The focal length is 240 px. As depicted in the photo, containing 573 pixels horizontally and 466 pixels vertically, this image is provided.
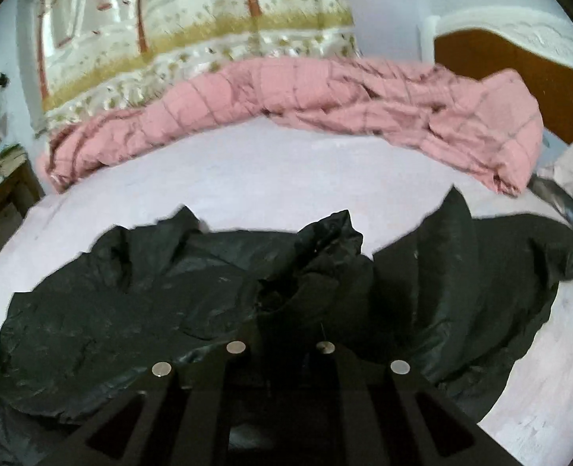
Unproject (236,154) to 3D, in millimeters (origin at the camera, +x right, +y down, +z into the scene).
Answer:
(-110, -173, 509)

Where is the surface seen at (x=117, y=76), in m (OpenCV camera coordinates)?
(-0.757, -0.718, 0.725)

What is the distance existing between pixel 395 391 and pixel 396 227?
245mm

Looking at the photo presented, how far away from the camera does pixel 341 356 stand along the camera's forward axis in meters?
0.082

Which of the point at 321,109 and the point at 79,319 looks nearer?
the point at 79,319

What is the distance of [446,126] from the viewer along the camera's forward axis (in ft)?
1.290

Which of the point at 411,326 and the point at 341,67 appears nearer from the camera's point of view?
the point at 411,326

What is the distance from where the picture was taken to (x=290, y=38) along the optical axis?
76.0 centimetres

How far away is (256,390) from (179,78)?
1.038 meters

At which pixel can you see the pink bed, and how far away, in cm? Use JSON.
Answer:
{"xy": [279, 176], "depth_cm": 40.0}

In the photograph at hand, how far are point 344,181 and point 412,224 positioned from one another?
0.434 feet

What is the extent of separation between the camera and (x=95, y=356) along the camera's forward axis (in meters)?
0.159

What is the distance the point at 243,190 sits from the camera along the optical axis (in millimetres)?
384

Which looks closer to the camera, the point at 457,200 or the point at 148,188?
the point at 457,200

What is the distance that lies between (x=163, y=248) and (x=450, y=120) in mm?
568

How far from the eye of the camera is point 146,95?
81.9 centimetres

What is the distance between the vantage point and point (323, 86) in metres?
0.545

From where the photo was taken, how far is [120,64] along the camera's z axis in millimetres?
701
